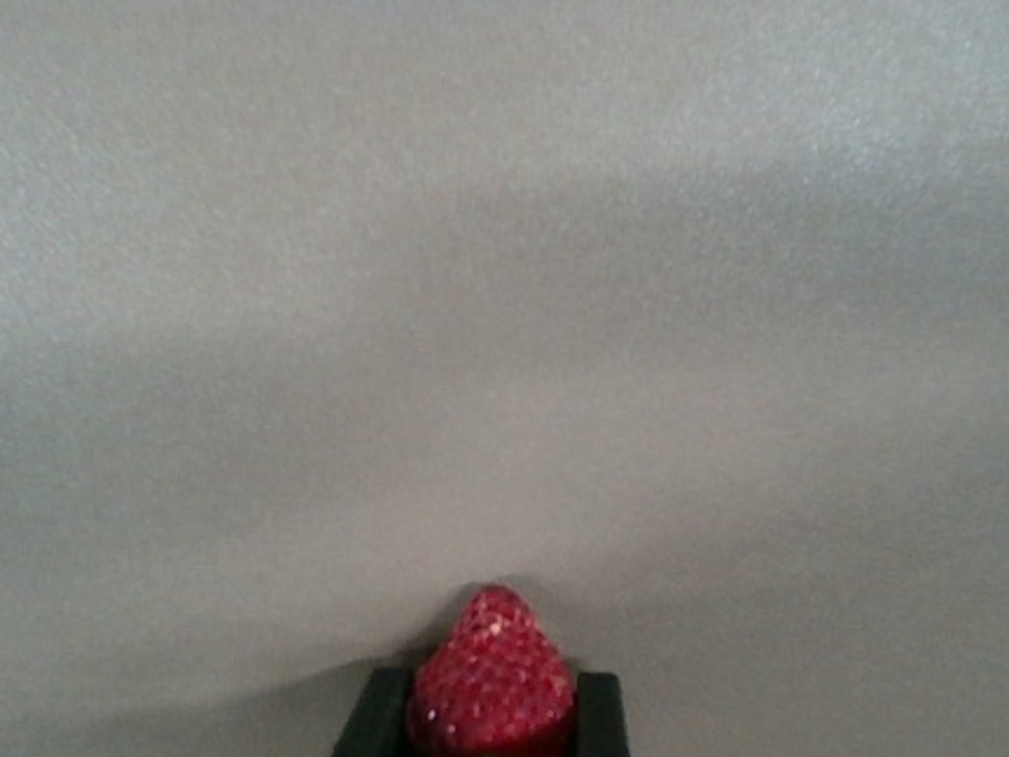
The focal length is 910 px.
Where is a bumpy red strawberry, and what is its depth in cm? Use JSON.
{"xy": [489, 690], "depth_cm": 14.4}
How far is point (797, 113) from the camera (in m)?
0.15
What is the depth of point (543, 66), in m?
0.14
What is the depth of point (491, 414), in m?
0.15
